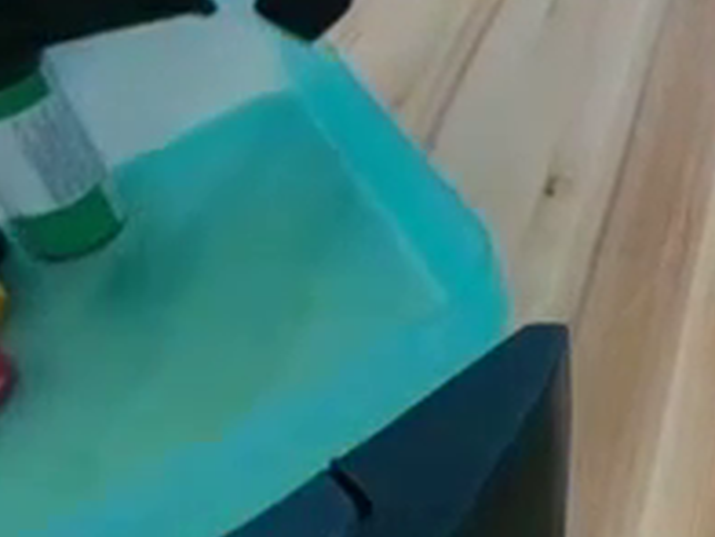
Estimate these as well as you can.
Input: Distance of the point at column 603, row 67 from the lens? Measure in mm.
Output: 450 mm
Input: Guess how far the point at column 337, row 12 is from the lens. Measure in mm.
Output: 342 mm
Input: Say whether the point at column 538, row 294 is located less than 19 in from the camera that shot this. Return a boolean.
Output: True
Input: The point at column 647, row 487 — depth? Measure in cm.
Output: 30.9 cm
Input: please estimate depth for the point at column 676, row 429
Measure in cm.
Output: 31.8 cm
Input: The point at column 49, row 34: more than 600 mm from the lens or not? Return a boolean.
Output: False
